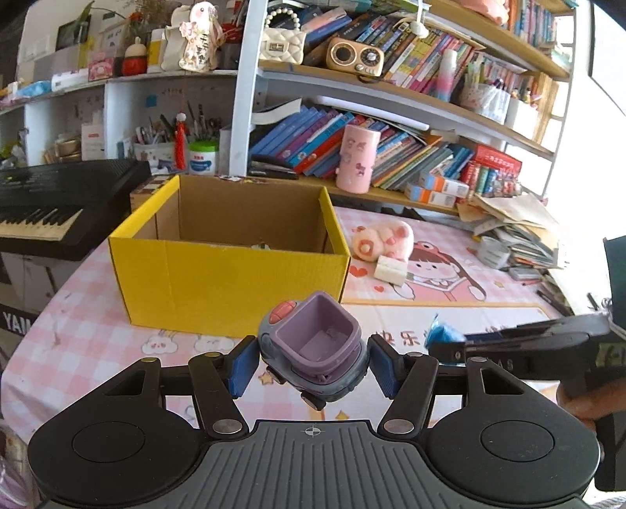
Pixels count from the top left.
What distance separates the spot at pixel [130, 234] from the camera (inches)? About 10.6 inches.
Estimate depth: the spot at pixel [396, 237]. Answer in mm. About 473 millimeters.
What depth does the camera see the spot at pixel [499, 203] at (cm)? About 68.6 centimeters.
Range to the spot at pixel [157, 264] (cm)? About 25.0 centimeters.
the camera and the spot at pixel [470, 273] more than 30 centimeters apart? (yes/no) Yes.
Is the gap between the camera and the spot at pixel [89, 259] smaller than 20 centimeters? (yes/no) No.
